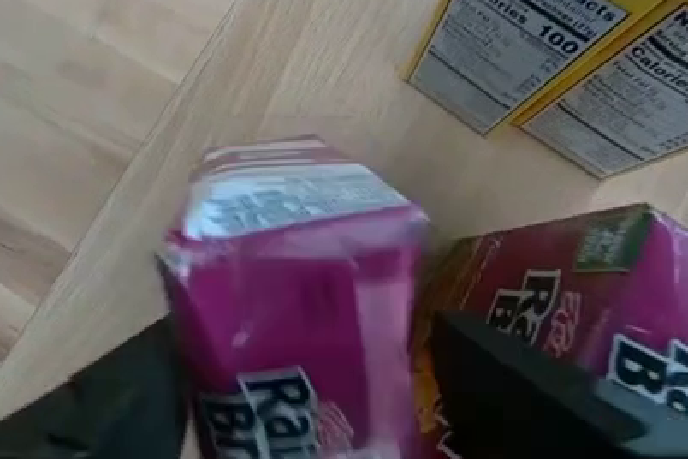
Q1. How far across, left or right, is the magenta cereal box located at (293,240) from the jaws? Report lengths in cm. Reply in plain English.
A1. My estimate is 0.6 centimetres to the left.

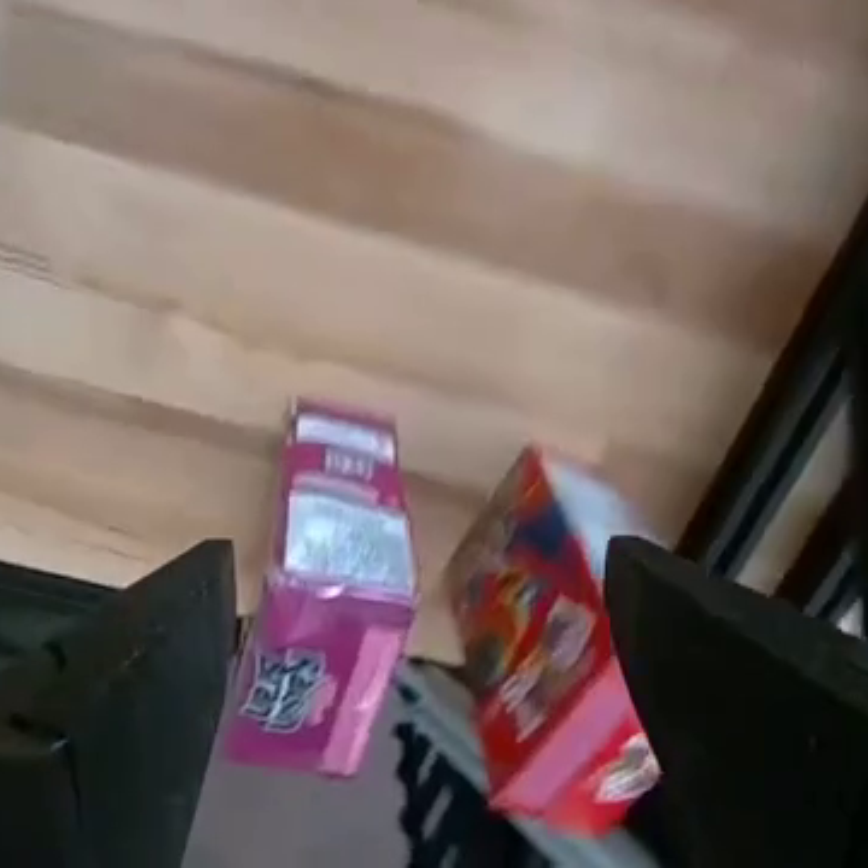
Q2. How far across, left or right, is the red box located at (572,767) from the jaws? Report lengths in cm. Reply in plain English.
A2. My estimate is 5.3 centimetres to the right.

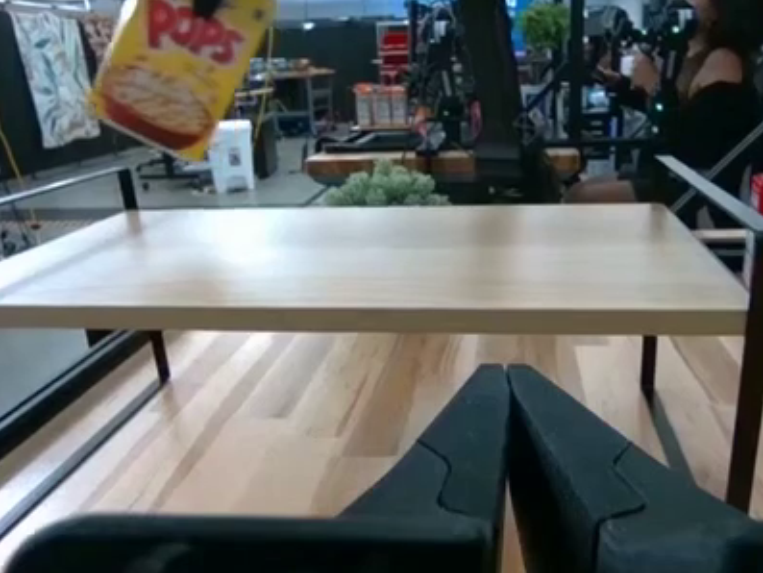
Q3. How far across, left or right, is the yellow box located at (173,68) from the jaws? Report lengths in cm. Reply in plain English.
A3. My estimate is 18.8 centimetres to the left.

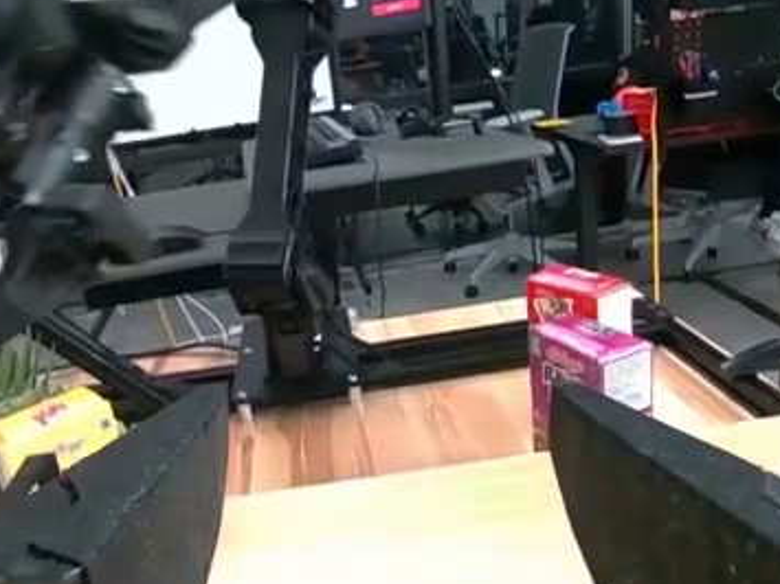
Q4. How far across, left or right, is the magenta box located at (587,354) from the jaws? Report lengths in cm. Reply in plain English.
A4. My estimate is 15.3 centimetres to the right.

